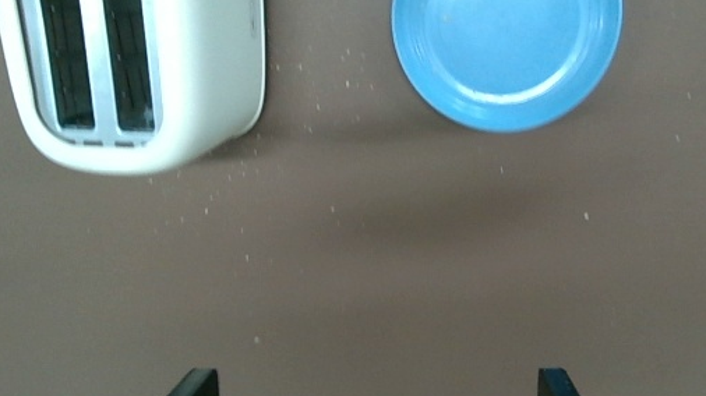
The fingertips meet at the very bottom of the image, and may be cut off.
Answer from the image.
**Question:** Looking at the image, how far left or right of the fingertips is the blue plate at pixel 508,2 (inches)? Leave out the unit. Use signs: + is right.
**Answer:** +3.7

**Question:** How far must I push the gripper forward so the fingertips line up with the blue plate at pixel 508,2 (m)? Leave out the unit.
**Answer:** 0.333

